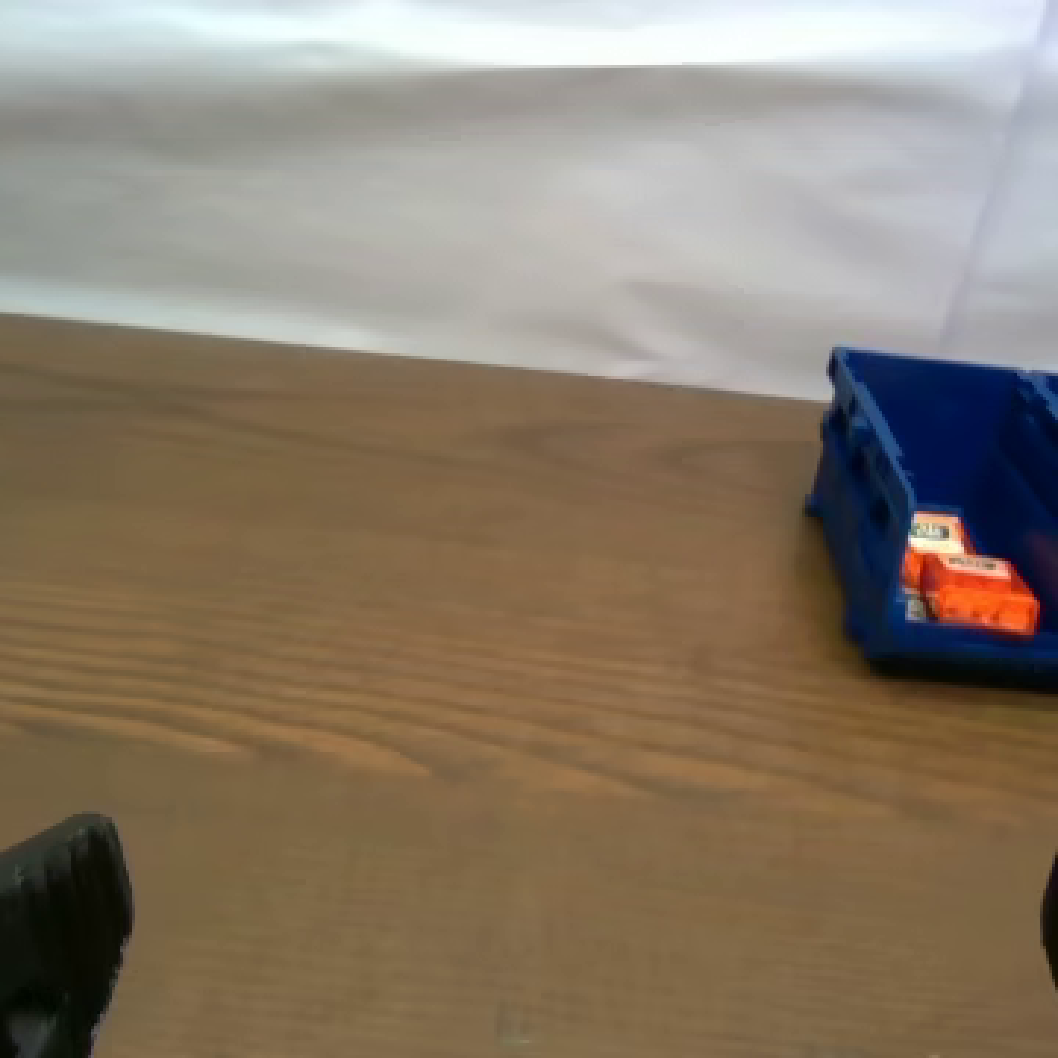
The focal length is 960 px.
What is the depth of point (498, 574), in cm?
42.1
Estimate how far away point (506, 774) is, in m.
0.323
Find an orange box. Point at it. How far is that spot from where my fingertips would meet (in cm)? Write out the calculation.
Where the fingertips would meet: pixel (569, 884), depth ≈ 9.6 cm
Orange box: pixel (977, 592), depth ≈ 37.2 cm
Ahead = object depth - fingertip depth = 37.2 - 9.6 = 27.6 cm
Right of the fingertips ≈ 16.0 cm
Down from the fingertips ≈ -1.2 cm
Straight-line distance = √(ahead² + right² + down²) = √(27.6² + 16.0² + (-1.2)²) = 31.9 cm
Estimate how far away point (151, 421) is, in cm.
50.8
